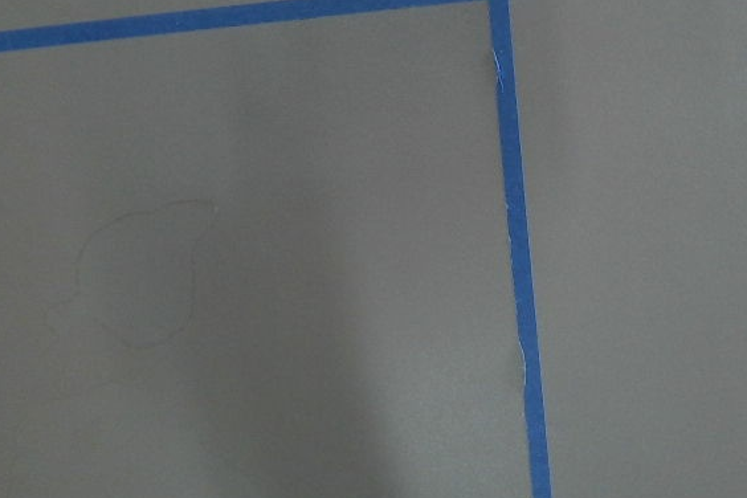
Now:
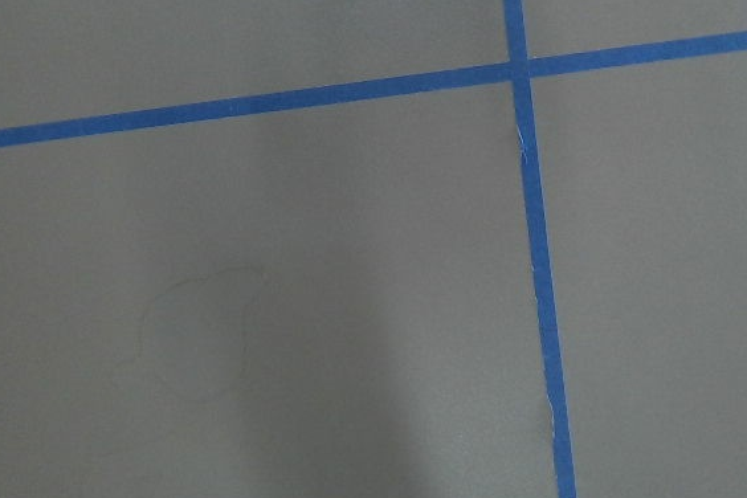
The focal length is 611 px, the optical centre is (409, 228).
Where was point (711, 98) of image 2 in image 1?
[701, 24]
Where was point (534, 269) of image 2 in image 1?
[508, 206]
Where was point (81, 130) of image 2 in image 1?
[8, 44]
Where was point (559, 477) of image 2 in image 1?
[529, 427]
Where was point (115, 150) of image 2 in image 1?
[47, 67]
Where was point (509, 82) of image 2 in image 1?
[485, 1]
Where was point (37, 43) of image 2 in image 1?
out of view
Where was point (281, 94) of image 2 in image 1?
[233, 8]
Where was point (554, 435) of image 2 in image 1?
[525, 383]
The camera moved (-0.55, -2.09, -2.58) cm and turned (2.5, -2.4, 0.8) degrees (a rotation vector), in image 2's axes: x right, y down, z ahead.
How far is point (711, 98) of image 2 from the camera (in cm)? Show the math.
Same point in image 1: (701, 24)
Lens distortion: small
Without the rotation = (701, 24) rotated by (-2.5, 2.4, -0.8) degrees = (726, 45)
Disparity in y = 45 − 98 = -53 px
Pixels from centre = 45 − 228 = -183 px
Depth = (focal length × move down − pixels from centre × move ahead) ÷ disparity = (611 × (-2.09) − (-183) × (-2.58)) ÷ (-53) = (-1276.99 − 472.14) ÷ (-53) = -1749.13 ÷ (-53) = 33.0 cm
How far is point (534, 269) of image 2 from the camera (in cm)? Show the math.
Same point in image 1: (508, 206)
Lens distortion: small
Without the rotation = (508, 206) rotated by (-2.5, 2.4, -0.8) degrees = (534, 231)
Disparity in y = 231 − 269 = -38 px
Pixels from centre = 231 − 228 = 3 px
Depth = (focal length × move down − pixels from centre × move ahead) ÷ disparity = (611 × (-2.09) − 3 × (-2.58)) ÷ (-38) = (-1276.99 − (-7.74)) ÷ (-38) = -1269.25 ÷ (-38) = 33.4 cm
